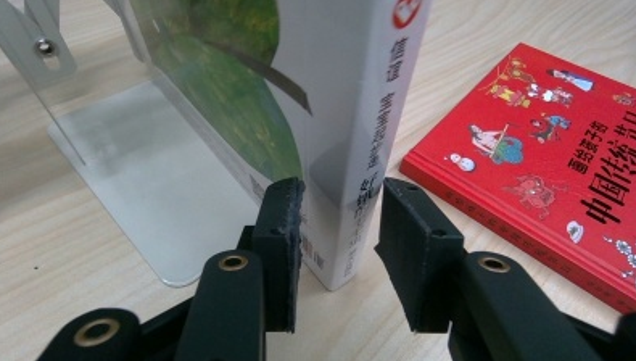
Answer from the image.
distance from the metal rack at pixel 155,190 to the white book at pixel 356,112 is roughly 13.9 centimeters
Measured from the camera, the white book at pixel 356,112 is 6.8 centimeters away.
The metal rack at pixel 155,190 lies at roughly 17.3 centimeters from the camera.
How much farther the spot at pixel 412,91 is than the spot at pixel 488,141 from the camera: 4.3 centimeters.
